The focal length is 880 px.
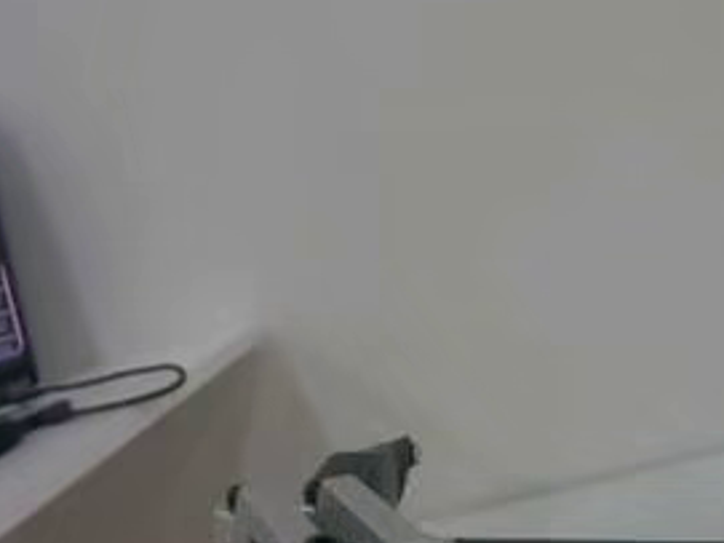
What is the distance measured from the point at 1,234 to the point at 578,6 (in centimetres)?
51.3

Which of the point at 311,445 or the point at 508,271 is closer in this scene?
the point at 508,271

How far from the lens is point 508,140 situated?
684 mm

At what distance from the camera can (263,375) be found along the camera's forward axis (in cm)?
79.0

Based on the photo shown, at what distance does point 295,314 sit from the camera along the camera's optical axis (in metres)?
0.769

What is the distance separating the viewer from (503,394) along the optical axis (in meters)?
0.727

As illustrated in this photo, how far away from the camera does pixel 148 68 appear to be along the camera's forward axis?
765 mm

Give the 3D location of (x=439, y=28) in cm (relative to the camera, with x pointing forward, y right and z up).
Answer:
(68.3, 6.2, 18.9)

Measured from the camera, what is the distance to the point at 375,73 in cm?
70.6

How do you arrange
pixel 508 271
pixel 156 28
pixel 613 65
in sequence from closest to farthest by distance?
pixel 613 65 < pixel 508 271 < pixel 156 28

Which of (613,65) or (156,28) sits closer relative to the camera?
(613,65)

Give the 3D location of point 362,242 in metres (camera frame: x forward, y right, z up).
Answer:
(0.739, 0.004, 0.024)

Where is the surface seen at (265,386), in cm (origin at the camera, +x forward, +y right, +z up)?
(79.1, -7.7, -9.8)

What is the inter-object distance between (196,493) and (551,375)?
13.34 inches

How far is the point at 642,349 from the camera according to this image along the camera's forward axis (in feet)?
2.241

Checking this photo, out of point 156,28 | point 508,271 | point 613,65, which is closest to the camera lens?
point 613,65

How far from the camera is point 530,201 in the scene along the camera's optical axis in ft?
2.258

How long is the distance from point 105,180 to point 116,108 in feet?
0.202

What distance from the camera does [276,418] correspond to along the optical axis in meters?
0.795

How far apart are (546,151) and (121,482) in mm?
483

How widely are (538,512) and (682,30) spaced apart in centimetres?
39.5

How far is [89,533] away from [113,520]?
2.9 cm
